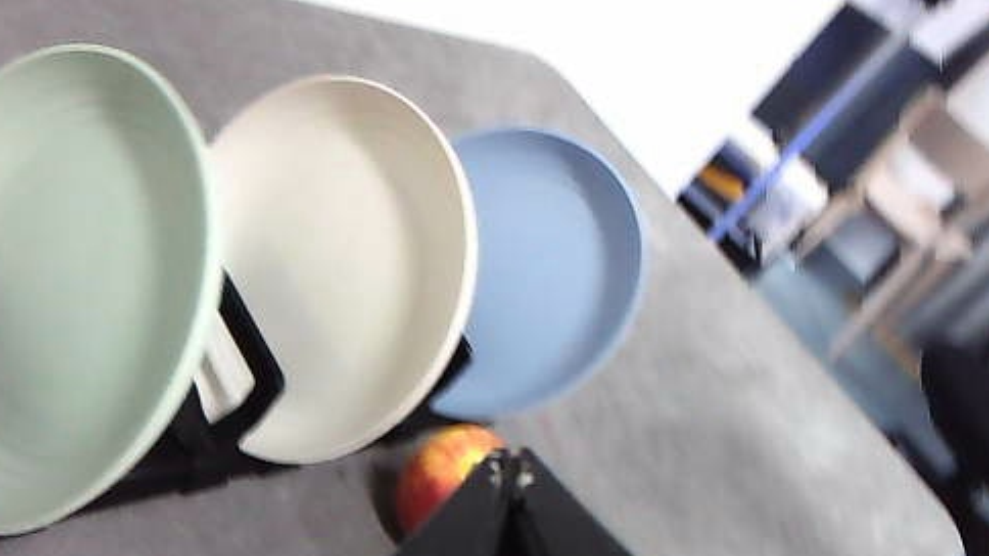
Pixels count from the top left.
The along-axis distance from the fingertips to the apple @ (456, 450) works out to 327 millimeters.
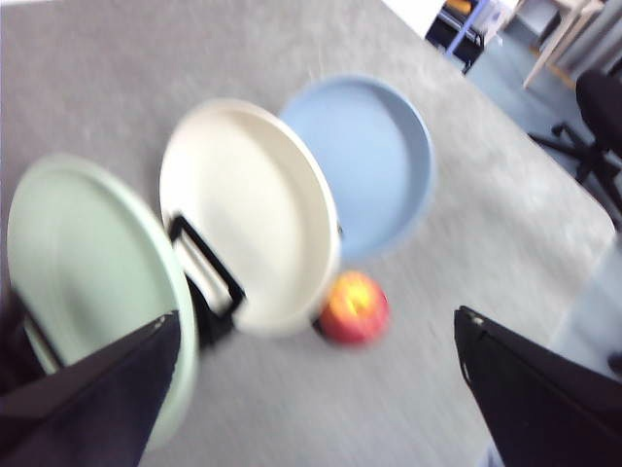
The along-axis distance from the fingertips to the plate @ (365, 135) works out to 387 millimeters.
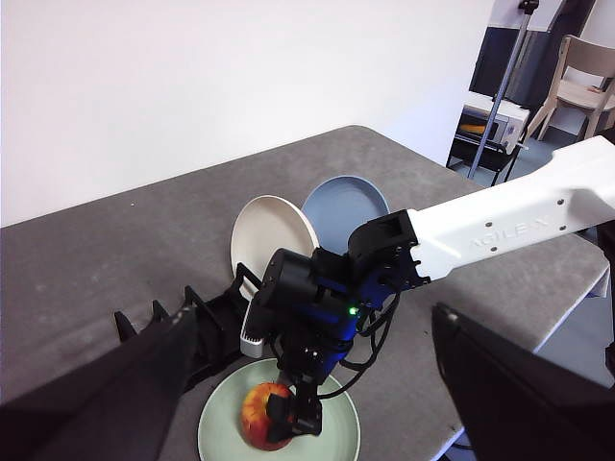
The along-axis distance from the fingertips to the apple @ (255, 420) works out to 282 millimeters.
